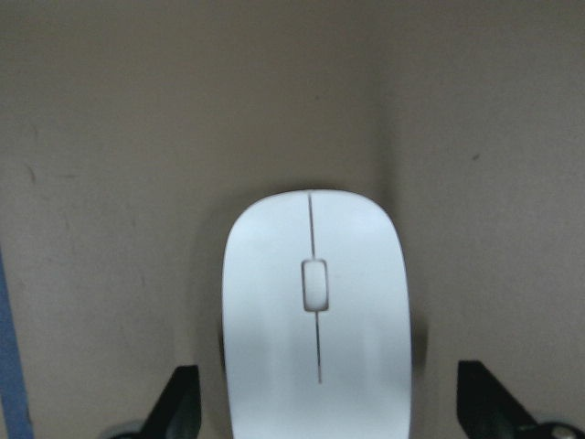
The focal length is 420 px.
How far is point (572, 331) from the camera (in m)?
0.157
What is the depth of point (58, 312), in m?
0.152
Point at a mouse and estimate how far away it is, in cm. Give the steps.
Location: (315, 310)
Opposite edges: (222, 314), (409, 314)
Size in the image = 409 - 222 = 187 px
Real size ≈ 5.7 cm
Distance = focal length · real size / size in the image = 420 · 5.7 / 187 = 12.8 cm
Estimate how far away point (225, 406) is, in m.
0.161
